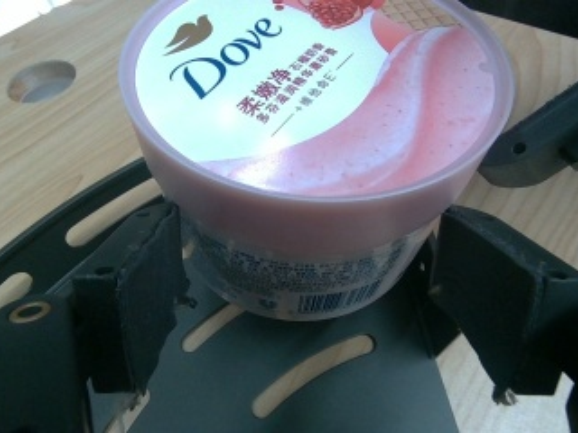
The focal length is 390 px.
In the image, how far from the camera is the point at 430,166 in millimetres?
73

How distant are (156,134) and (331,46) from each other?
4.4cm

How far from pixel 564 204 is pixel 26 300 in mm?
236

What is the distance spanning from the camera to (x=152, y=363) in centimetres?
7.8

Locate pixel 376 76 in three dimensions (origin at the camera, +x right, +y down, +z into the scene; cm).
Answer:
(1.8, -3.0, 8.4)

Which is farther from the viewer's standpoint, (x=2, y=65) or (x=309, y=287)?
(x=2, y=65)

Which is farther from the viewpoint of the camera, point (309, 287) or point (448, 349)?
point (448, 349)

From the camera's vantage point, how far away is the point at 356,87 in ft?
0.27

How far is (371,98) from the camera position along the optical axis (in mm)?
81

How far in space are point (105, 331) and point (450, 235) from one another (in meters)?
0.07

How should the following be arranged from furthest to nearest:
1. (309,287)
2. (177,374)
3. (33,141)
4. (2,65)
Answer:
(2,65), (33,141), (177,374), (309,287)

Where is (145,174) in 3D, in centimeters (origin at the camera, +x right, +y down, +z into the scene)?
(-6.7, -2.0, 18.1)

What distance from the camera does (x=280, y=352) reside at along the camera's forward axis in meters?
0.17

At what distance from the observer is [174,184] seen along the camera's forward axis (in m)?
0.08

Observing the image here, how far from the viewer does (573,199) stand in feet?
0.69

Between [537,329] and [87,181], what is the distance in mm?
225

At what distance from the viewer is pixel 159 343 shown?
8.1 centimetres
